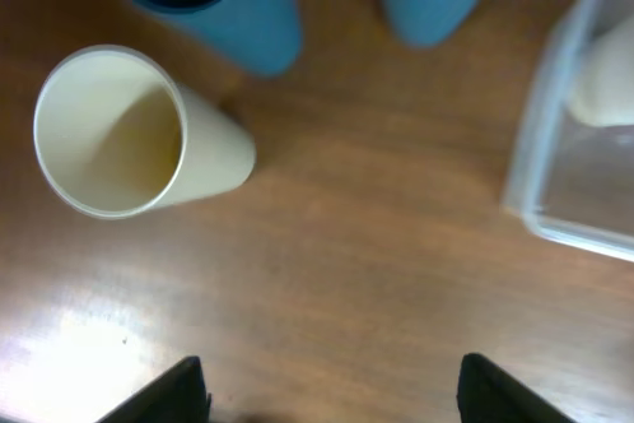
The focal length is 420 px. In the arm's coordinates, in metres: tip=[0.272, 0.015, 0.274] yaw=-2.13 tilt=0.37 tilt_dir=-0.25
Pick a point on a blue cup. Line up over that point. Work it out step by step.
Blue cup: at (250, 29)
Going straight down, the gripper lands at: (373, 235)
Offset right in the image ≈ -0.077 m
Offset up in the image ≈ 0.142 m
Image right, in the arm's axes = (cos(yaw), sin(yaw)) = (cos(-2.13), sin(-2.13)) = (-0.531, -0.848)
Image up, in the arm's axes = (-sin(yaw), cos(yaw)) = (0.848, -0.531)
Move = offset right * image right + offset up * image up = -0.077 * (-0.531, -0.848) + 0.142 * (0.848, -0.531) = (0.161, -0.010) m
Goal = tip + move = (0.272, 0.015) + (0.161, -0.010) = (0.433, 0.005) m
Distance to move = sqrt(0.161^2 + (-0.010)^2) = 0.161 m
Already lined up (within 0.02 m)? 0.161 >= 0.02, so no
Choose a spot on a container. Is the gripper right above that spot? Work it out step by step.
Container: at (625, 191)
Going straight down, the gripper lands at: (373, 235)
Offset right in the image ≈ 0.214 m
Offset up in the image ≈ 0.043 m
Image right, in the arm's axes = (cos(yaw), sin(yaw)) = (cos(-2.13), sin(-2.13)) = (-0.531, -0.848)
Image up, in the arm's axes = (-sin(yaw), cos(yaw)) = (0.848, -0.531)
Move = offset right * image right + offset up * image up = 0.214 * (-0.531, -0.848) + 0.043 * (0.848, -0.531) = (-0.077, -0.204) m
Goal = tip + move = (0.272, 0.015) + (-0.077, -0.204) = (0.195, -0.189) m
Distance to move = sqrt((-0.077)^2 + (-0.204)^2) = 0.218 m
Lined up (within 0.02 m)? 0.218 >= 0.02, so no
